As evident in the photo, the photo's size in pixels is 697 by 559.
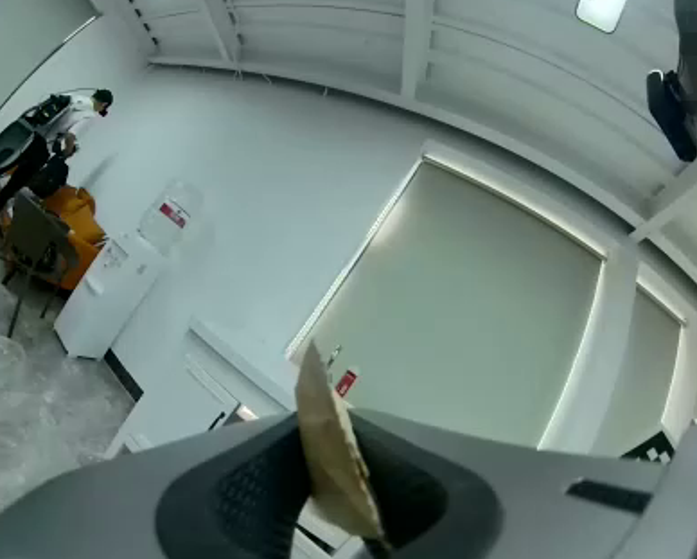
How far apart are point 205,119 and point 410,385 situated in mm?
2815

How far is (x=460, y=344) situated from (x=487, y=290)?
0.395m

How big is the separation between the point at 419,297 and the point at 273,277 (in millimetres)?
896

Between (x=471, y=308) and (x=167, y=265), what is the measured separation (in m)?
2.022

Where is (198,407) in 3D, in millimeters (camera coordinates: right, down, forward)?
(-552, 485, 870)

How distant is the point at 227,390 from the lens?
2.920 feet

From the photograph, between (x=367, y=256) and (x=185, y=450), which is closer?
(x=185, y=450)

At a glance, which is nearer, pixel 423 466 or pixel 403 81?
pixel 423 466

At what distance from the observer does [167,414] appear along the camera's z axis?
2.814 ft

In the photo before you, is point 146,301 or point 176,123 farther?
point 176,123

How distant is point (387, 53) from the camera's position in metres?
1.709

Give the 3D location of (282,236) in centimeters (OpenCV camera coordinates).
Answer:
(-41.9, -27.9, 169.1)

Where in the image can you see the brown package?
(333,450)

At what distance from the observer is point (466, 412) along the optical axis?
4.671ft

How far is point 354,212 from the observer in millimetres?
1749

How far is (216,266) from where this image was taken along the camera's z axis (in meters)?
1.621

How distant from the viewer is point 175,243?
1643 mm

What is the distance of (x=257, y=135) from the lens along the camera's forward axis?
201.4cm
